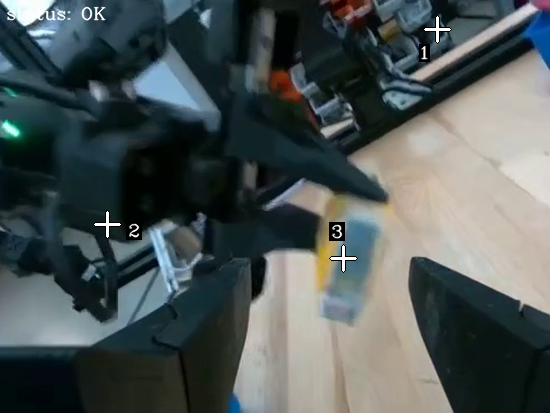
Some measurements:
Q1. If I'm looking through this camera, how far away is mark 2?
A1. Roughly 6.0 inches.

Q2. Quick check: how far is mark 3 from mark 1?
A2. It comes to 87.9 inches.

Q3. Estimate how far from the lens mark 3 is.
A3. Somewhere near 5.8 inches.

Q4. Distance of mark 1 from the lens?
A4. Looks like 77.1 inches.

